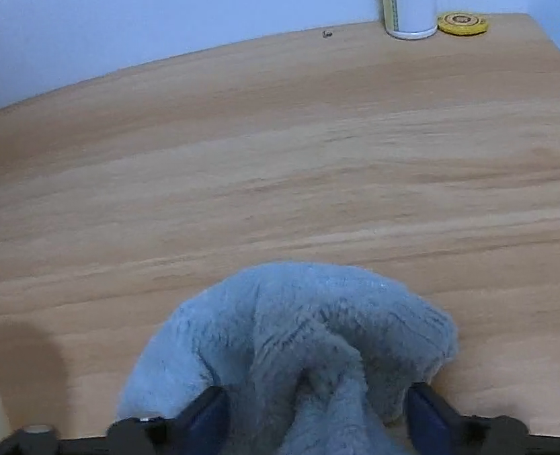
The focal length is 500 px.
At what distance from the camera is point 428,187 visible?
0.241m

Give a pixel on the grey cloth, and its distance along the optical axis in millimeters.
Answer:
[297,352], 131 millimeters

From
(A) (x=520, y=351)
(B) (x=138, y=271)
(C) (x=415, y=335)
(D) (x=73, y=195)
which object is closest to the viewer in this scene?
(C) (x=415, y=335)

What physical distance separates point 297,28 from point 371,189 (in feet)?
0.651

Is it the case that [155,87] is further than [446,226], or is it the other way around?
[155,87]

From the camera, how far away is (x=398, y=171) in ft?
0.829

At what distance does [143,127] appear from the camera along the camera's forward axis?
1.095 feet

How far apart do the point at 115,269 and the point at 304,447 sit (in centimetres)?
16.4

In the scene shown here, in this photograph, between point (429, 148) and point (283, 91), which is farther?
point (283, 91)

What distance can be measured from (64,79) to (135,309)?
28.7 cm

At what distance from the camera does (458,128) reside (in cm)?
26.7

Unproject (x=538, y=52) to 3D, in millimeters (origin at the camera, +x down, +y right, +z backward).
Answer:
(-131, 181, -312)

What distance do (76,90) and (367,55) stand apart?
0.816 ft

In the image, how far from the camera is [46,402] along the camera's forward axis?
20.3cm

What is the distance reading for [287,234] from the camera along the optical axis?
9.41 inches

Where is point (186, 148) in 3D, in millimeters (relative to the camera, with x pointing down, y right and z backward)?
(-49, -58, -305)

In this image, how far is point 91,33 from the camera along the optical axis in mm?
385

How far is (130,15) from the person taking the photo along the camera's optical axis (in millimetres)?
374
